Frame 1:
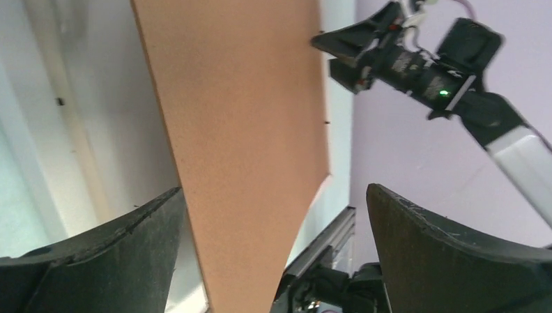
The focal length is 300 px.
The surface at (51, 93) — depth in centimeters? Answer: 17.8 centimeters
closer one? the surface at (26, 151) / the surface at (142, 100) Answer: the surface at (26, 151)
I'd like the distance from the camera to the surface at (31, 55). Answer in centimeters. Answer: 16.7 centimeters
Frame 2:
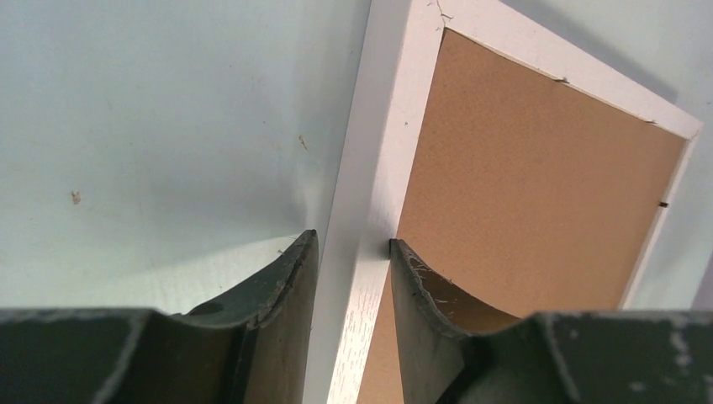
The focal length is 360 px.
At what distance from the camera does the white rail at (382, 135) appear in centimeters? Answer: 13.8 centimeters
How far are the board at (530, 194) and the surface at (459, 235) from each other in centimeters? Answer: 6.3 centimeters
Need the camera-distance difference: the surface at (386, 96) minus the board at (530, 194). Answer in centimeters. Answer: -8.9 centimeters
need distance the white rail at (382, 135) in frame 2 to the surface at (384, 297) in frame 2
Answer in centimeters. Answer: 7.7 centimeters
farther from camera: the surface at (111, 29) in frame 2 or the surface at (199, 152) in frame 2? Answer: the surface at (199, 152) in frame 2
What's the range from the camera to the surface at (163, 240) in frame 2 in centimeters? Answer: 12.3 centimeters
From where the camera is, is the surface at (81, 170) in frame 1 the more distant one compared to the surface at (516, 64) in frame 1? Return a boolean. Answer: false
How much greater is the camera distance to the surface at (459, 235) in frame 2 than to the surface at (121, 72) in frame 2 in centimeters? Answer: 9.5 centimeters
